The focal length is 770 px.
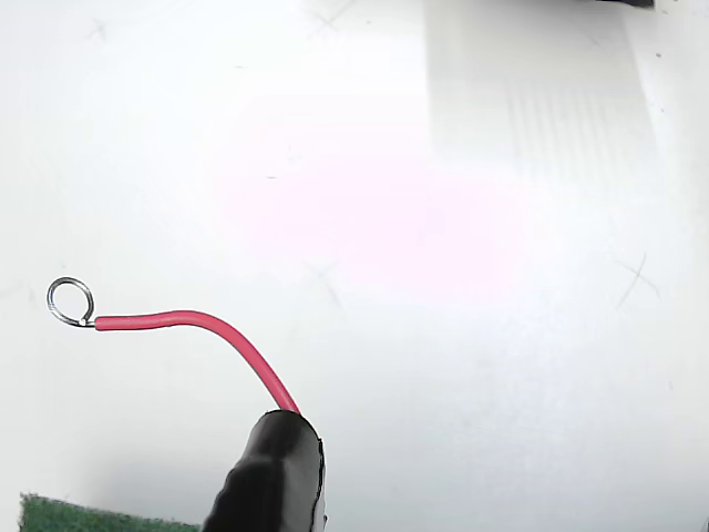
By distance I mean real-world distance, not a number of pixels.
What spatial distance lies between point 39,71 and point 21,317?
11.3cm

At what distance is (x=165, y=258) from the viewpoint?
0.824ft

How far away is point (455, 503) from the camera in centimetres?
21.7

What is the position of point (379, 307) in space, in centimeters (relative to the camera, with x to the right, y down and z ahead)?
(0.1, 1.2, 24.4)

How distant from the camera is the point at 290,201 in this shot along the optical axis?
0.26 metres

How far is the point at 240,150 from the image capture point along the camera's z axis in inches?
10.58

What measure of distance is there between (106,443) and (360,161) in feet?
0.43

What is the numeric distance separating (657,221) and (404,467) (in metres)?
0.13

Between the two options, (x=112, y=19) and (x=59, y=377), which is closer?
(x=59, y=377)

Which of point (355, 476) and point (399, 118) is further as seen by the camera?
point (399, 118)

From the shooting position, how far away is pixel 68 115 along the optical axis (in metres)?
0.28

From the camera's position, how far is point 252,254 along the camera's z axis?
0.25 metres

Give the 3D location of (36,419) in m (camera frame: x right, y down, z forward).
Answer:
(-0.114, 0.051, 0.227)

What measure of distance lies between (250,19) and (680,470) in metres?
0.24

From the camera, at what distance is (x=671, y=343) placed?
0.788ft

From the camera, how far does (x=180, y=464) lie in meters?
0.22

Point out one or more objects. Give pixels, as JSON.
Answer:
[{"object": "red wire", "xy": [201, 319]}, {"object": "black sleeve", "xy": [270, 477]}, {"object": "ring terminal", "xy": [69, 300]}]
